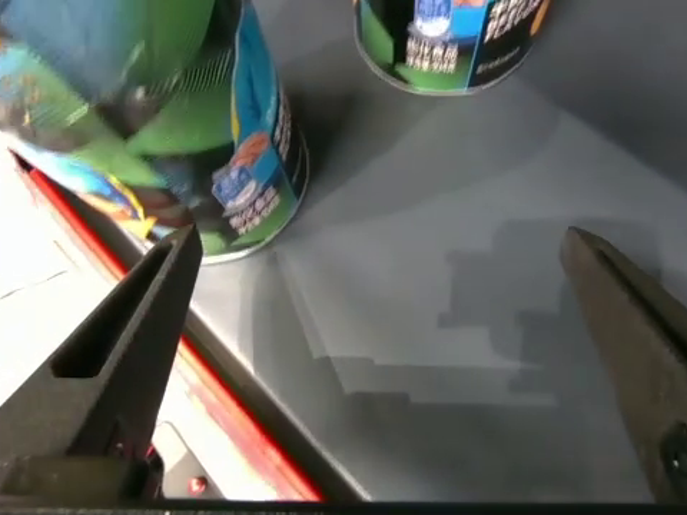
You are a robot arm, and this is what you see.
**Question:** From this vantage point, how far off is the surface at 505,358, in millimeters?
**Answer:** 138

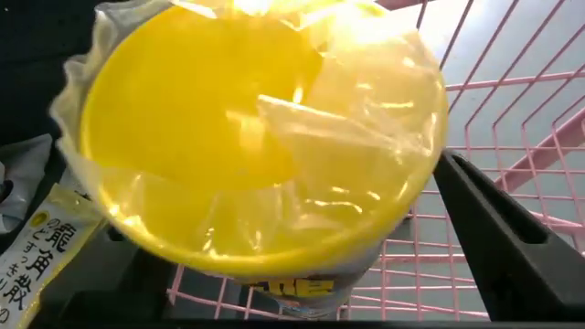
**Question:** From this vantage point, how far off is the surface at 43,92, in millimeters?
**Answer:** 445

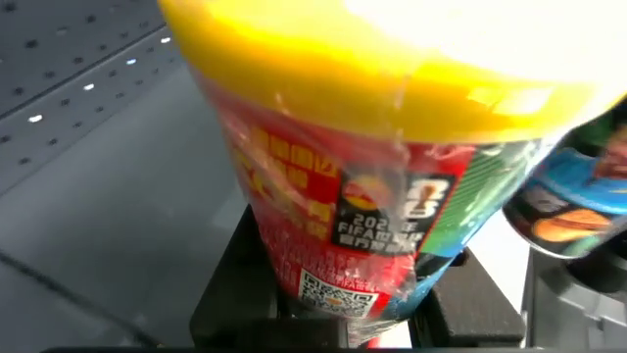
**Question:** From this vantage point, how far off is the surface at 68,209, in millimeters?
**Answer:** 253

